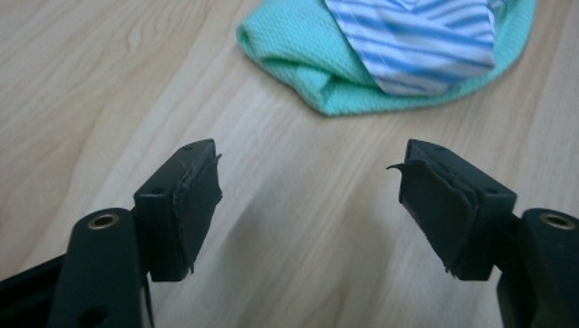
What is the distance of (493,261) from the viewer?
7.0cm

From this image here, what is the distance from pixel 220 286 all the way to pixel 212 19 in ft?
0.464

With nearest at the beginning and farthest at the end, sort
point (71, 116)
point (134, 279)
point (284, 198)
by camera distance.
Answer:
point (134, 279)
point (284, 198)
point (71, 116)

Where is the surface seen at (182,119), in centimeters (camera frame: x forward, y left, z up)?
(13.8, 5.0, 2.1)

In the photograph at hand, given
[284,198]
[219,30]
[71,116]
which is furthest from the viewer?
[219,30]

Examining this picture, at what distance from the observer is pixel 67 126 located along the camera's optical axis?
0.453 ft

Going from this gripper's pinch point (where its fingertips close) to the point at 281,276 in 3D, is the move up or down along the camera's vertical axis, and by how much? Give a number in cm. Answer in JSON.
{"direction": "down", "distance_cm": 3.9}

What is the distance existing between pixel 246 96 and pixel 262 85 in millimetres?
10

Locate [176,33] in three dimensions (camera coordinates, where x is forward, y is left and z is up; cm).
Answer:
(16.4, 6.3, 7.3)

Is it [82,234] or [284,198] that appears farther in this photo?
[284,198]

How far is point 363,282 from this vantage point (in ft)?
0.349

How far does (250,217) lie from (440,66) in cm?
9.9

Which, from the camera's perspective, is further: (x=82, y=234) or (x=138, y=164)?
(x=138, y=164)

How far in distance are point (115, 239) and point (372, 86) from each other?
118 millimetres

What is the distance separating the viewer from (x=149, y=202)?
0.225 ft

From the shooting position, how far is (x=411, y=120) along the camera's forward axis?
0.135 meters

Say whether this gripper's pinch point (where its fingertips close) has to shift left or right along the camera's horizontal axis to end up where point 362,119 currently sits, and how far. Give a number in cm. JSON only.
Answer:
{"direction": "right", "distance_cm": 2.4}

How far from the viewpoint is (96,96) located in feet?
0.478

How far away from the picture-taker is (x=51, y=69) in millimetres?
154

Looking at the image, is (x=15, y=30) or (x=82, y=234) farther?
(x=15, y=30)

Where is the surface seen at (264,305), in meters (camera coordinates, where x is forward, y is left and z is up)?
(0.104, 0.009, -0.049)

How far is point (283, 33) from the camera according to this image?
0.134 m

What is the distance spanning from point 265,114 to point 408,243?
0.082 metres

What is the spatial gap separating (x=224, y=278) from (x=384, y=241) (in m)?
0.061

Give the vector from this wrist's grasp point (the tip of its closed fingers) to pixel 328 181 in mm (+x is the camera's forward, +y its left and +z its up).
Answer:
(11, -6, -5)

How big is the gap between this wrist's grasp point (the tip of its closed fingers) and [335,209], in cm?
1.9

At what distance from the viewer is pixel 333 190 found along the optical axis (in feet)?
0.398
